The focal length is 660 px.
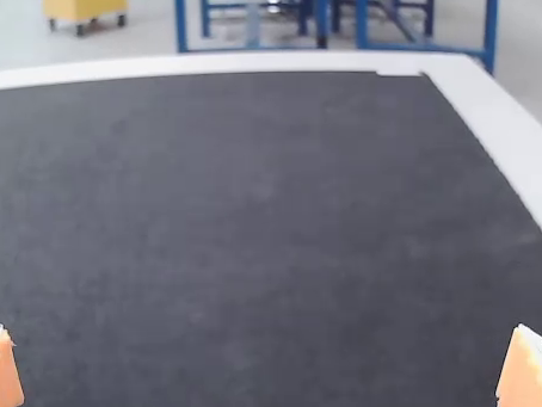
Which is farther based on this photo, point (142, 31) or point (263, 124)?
point (142, 31)

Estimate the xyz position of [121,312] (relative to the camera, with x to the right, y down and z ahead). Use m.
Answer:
(-0.103, 0.074, 0.440)

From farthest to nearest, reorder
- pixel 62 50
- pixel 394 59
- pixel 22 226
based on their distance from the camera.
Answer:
pixel 62 50, pixel 394 59, pixel 22 226

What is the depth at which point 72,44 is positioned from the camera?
3.920 m

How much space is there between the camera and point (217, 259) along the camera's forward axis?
500 millimetres

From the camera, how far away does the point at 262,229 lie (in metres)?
0.541

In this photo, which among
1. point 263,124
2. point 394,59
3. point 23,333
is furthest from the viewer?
point 394,59

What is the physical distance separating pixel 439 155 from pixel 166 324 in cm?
37.8

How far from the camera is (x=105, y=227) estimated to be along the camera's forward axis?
54.9 centimetres

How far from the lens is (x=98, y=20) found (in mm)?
4547

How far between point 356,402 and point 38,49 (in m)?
3.989

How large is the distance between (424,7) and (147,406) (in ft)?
12.808

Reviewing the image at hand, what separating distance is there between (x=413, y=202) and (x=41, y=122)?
0.490 meters

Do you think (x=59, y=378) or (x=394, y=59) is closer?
(x=59, y=378)

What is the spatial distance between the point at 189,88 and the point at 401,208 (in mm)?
432

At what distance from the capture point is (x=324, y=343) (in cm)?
41.0

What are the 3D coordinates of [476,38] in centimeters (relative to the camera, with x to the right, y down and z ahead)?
(135.4, -110.1, 399.7)

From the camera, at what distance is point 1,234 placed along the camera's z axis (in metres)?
0.541

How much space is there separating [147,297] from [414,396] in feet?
0.657

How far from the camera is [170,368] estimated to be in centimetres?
38.9

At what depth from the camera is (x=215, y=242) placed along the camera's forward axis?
1.714 ft

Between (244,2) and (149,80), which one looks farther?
(244,2)

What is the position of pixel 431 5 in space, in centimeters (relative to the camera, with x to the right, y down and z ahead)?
(101.2, -126.2, 384.7)
